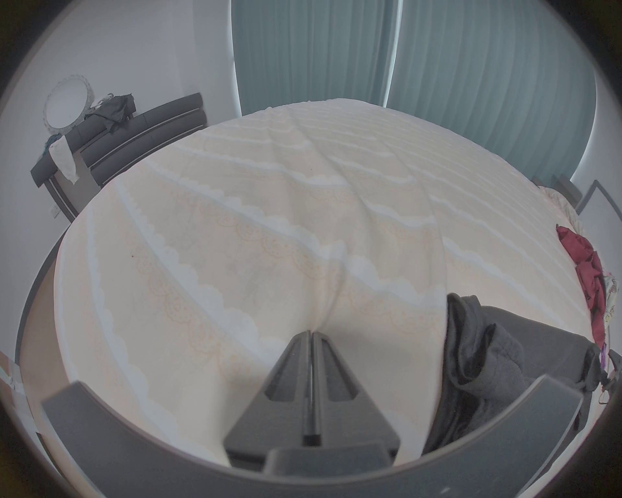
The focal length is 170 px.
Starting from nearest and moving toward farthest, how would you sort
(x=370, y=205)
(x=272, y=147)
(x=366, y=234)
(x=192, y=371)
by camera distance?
1. (x=192, y=371)
2. (x=366, y=234)
3. (x=370, y=205)
4. (x=272, y=147)

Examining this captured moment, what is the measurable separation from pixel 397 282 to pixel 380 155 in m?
0.227

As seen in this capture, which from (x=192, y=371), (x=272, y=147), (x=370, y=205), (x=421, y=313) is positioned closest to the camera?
(x=192, y=371)

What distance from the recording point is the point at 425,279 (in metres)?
0.109

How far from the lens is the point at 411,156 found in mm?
258

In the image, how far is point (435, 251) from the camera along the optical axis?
12.4 cm

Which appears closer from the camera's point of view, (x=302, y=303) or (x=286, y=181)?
(x=302, y=303)

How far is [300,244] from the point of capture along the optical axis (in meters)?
0.125

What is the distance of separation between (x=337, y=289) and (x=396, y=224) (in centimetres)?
8.8

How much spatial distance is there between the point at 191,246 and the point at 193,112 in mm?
1922

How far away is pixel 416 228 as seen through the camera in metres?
0.142

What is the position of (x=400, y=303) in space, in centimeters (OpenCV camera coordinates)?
(5.8, 3.4, 9.7)

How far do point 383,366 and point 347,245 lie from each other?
0.273 ft

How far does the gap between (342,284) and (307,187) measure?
0.112m

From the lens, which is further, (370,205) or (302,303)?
(370,205)

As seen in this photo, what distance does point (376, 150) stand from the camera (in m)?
0.253

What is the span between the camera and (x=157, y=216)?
0.461 feet

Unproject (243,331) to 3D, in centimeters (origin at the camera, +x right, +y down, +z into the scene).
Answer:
(-3.8, 4.7, 8.6)

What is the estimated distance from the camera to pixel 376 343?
8.3cm

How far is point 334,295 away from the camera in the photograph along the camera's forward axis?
0.102 metres

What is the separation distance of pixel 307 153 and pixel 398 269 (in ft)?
0.647

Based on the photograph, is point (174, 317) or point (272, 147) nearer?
point (174, 317)

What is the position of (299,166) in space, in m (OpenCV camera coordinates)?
(-0.013, -0.106, 0.200)
